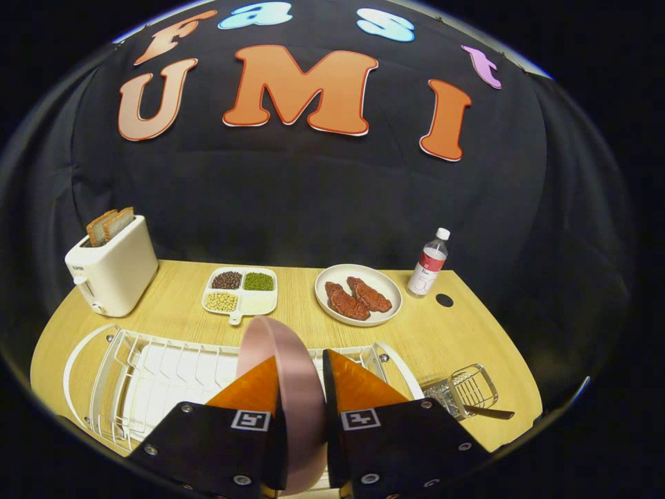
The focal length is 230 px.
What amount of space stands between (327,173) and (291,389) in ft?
1.75

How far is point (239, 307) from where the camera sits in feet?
1.27

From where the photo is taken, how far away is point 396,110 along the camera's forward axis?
0.45 meters

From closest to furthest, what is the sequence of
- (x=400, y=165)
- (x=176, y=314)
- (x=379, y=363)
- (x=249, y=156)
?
(x=379, y=363), (x=176, y=314), (x=249, y=156), (x=400, y=165)

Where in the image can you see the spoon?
[488,413]

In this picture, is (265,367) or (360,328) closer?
(265,367)

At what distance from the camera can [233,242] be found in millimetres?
603

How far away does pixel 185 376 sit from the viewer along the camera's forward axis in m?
0.22

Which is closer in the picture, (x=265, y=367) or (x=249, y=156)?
(x=265, y=367)

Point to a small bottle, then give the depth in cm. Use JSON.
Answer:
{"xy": [428, 263], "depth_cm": 47.8}

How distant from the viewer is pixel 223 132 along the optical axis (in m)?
0.43

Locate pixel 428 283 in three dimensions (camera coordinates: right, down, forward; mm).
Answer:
(229, 90, 500)

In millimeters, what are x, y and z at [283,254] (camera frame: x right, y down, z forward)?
(-140, 17, 642)

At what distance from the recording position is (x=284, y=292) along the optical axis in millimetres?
469

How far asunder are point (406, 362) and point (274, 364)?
0.32 m

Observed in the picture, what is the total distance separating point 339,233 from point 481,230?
1.674 ft

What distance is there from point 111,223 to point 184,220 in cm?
27.5

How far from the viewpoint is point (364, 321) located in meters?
0.42

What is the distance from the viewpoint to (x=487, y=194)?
60.3 centimetres
